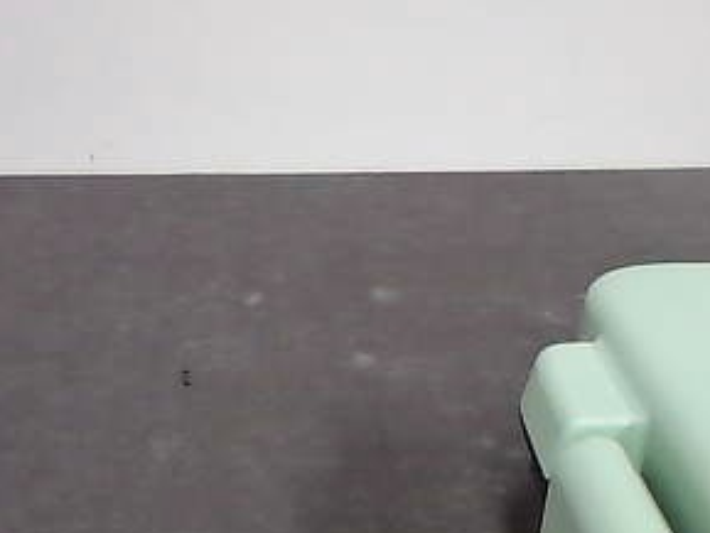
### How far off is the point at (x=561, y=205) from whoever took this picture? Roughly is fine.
68cm

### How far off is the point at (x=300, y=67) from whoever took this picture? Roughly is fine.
70cm

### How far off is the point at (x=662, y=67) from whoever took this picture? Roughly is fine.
72cm

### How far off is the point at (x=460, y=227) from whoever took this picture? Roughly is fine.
64cm

